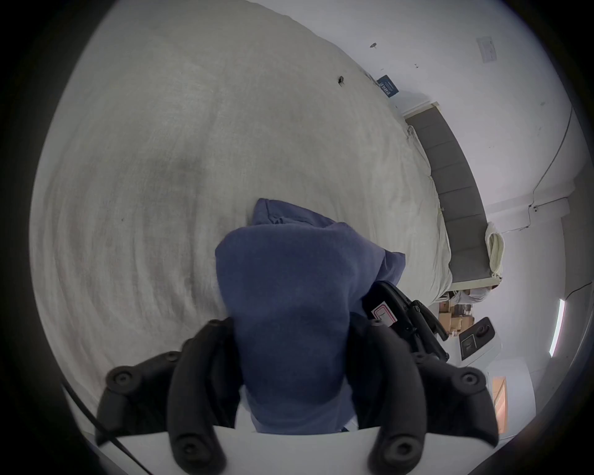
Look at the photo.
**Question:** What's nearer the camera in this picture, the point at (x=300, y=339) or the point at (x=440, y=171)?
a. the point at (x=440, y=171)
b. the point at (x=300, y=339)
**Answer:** b

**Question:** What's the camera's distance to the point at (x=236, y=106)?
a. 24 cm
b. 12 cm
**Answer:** b

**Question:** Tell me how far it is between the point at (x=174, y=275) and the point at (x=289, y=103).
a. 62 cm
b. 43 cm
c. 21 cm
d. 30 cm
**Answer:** c

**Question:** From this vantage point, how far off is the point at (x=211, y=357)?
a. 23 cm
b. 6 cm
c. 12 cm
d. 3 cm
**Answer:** b

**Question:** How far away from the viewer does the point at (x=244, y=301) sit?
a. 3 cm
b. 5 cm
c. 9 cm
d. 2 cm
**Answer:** c

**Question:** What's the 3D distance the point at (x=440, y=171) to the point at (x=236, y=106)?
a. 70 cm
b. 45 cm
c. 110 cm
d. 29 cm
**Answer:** c

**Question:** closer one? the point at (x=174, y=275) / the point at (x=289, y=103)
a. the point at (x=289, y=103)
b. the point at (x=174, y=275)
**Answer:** b

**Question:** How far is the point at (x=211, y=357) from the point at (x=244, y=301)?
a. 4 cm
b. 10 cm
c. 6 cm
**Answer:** a

